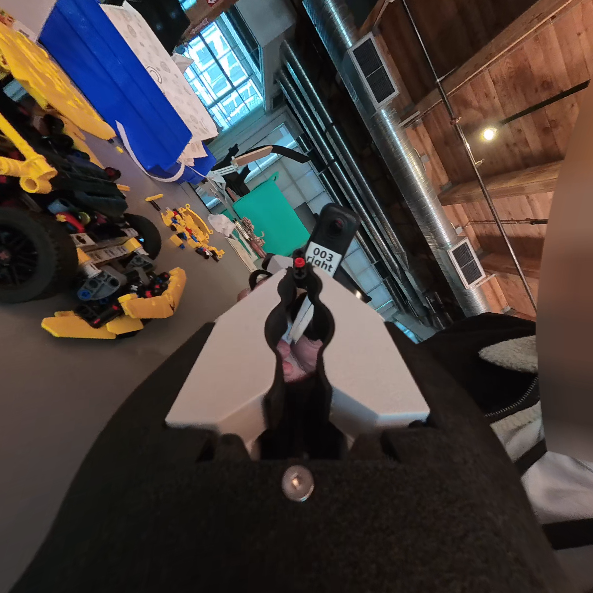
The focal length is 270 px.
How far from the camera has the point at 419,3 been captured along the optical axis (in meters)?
2.802

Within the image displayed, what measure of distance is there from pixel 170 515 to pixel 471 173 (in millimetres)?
4616

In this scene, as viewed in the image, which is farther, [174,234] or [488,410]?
[174,234]

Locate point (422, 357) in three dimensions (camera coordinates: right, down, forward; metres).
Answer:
(0.039, 0.019, 0.080)

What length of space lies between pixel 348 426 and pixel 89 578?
5.4 cm

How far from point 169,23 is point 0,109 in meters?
1.570

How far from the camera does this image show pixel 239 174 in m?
3.790

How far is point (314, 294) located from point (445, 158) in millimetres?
4767

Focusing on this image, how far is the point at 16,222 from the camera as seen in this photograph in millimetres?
119

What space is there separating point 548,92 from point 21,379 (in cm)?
367.6

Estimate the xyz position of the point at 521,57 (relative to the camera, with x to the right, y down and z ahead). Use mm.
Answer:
(1992, -2111, 2311)

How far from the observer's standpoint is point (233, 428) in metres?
0.065

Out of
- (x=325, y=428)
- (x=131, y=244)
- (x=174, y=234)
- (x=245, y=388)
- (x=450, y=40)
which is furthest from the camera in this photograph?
(x=450, y=40)

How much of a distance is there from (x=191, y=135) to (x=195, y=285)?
27.1cm

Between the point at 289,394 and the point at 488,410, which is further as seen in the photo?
the point at 488,410

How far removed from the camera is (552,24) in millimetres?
2000

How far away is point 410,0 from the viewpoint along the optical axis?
286.7 centimetres

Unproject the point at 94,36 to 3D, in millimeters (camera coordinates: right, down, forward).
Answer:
(-296, -382, 402)

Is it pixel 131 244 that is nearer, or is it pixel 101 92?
pixel 131 244

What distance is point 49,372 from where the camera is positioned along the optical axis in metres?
0.128

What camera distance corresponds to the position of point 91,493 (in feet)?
0.173

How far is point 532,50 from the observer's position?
221.2 cm

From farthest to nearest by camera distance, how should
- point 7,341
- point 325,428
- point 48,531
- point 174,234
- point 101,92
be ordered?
point 101,92 → point 174,234 → point 325,428 → point 7,341 → point 48,531
